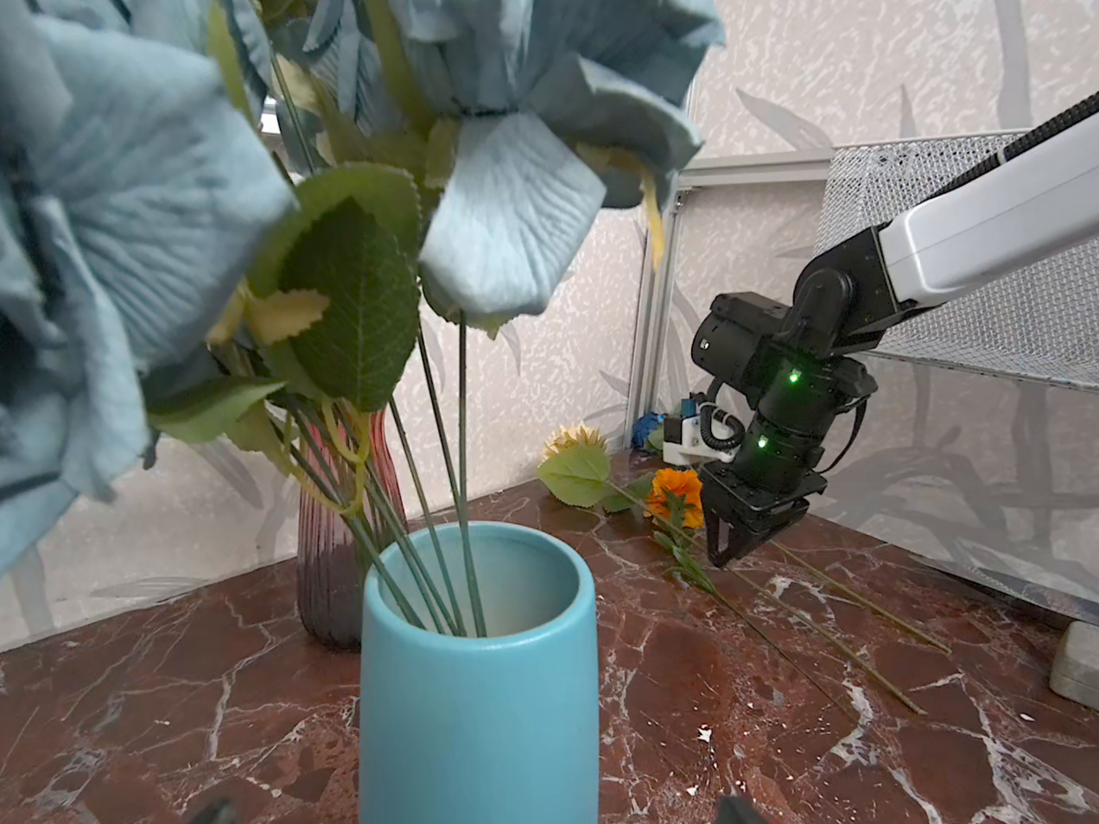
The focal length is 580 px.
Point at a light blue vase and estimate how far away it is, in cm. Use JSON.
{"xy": [480, 713], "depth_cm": 15.1}
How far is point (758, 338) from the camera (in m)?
0.478
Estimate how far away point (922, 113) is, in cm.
60.2
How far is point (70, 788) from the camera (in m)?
0.368
